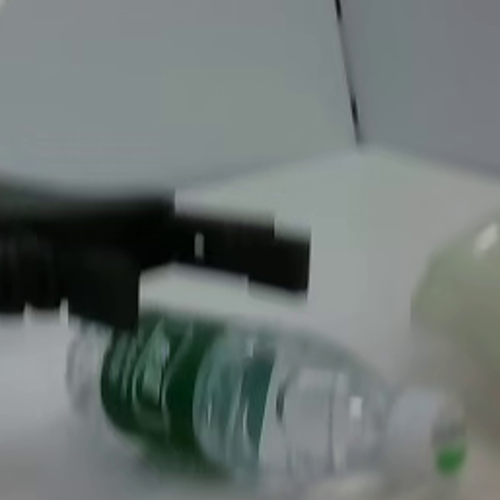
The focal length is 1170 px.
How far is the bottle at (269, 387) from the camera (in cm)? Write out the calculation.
Real span: about 5.7 cm
Endpoints: (251, 480), (281, 332)
Span in the image = sqrt((281 - 251)^2 + (480 - 332)^2) = 151 px
Depth = focal length * real span / span in the image = 1170 * 5.7 / 151 = 44.2 cm
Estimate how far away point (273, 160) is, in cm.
98.4
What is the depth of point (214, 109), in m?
0.961
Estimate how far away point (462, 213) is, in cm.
77.5
